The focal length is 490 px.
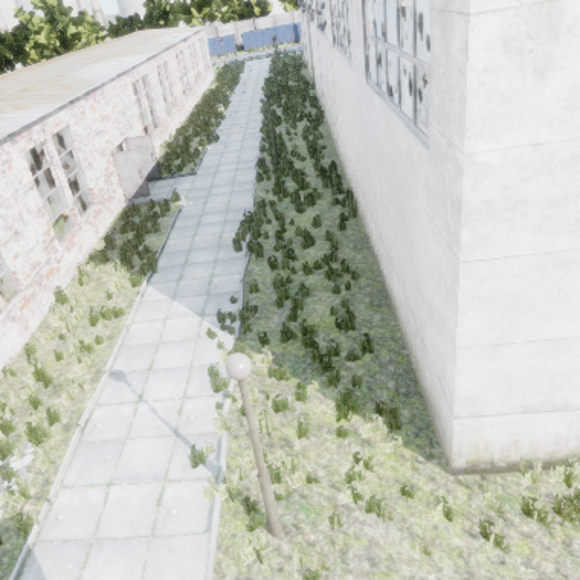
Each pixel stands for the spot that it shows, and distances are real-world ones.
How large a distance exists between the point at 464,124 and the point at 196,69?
40979 mm

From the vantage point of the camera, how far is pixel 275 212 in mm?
17124

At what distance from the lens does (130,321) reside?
12918mm

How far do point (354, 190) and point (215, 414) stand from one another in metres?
10.2

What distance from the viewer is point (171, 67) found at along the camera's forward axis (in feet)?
105

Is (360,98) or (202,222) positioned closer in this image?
(360,98)

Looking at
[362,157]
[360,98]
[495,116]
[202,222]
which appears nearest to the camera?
[495,116]

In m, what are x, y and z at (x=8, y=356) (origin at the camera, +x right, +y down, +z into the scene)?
(-7.23, 1.68, 12.00)

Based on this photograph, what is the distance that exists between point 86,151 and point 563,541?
57.8ft

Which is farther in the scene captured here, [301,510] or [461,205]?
[301,510]

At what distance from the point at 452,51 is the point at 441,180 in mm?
1631

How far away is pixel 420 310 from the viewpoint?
8910 mm

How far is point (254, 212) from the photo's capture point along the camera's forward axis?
17312 millimetres

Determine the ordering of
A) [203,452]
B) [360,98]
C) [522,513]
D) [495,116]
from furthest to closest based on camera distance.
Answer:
[360,98] → [203,452] → [522,513] → [495,116]

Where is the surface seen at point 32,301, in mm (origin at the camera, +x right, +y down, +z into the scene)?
(-7328, 302, 13273)

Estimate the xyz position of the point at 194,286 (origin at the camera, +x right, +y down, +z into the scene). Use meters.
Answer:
(-2.86, -0.15, 14.23)

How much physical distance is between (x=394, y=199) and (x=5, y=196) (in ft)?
33.0

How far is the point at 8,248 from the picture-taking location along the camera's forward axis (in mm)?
12321

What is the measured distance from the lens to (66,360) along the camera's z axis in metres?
11.9

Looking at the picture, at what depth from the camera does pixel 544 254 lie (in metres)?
6.14

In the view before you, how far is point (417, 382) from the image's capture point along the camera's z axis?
1009 cm

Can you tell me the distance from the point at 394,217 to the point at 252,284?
471cm
